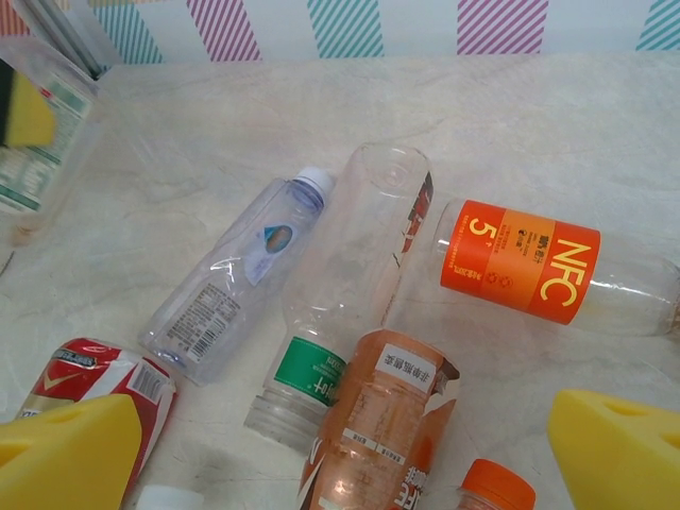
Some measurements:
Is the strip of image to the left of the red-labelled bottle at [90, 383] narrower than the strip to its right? Yes
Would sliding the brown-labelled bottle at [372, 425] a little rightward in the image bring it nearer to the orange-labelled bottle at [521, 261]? Yes
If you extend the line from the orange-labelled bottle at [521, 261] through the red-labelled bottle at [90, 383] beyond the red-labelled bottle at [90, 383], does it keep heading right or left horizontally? Left
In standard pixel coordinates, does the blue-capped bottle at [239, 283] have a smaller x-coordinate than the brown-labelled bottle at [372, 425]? Yes
